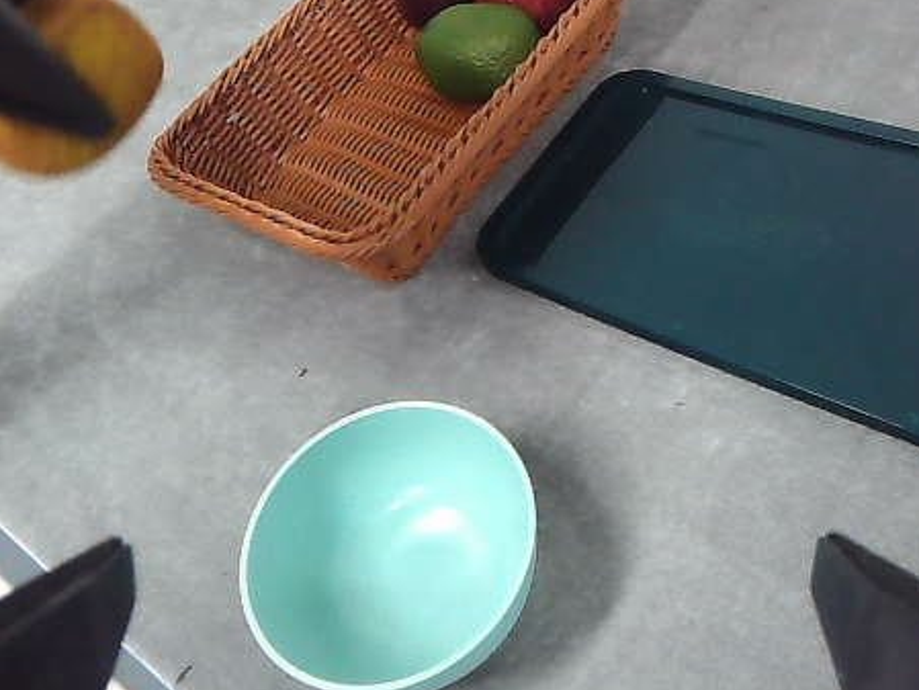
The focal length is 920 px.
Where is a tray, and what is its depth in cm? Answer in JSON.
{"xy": [881, 273], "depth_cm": 42.1}
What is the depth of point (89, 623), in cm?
11.0
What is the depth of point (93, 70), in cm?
30.3
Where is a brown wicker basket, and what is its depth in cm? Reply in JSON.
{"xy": [322, 142], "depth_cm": 57.9}
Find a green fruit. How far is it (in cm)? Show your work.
Location: (471, 48)
Opposite edges: (433, 85), (511, 7)
Size in the image = √((511 − 433)² + (85 − 7)²) = 110 px
Real size ≈ 6.2 cm
Distance from the camera = focal length × real size ÷ size in the image = 920 × 6.2 ÷ 110 = 51.9 cm
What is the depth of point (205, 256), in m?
0.561
